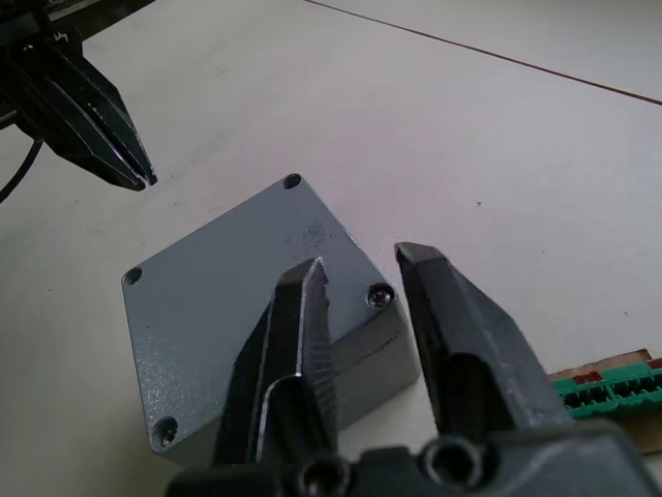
In camera coordinates, the surface at 470,295 has a depth of 7.2 cm.
Taking depth into account, the surface at 95,124 and the surface at 469,255 are 15.5 cm apart.
Depth-wise, of the surface at 469,255 and the surface at 95,124, the nearer is the surface at 95,124.
The camera is separated from the surface at 279,143 by 26.2 cm.
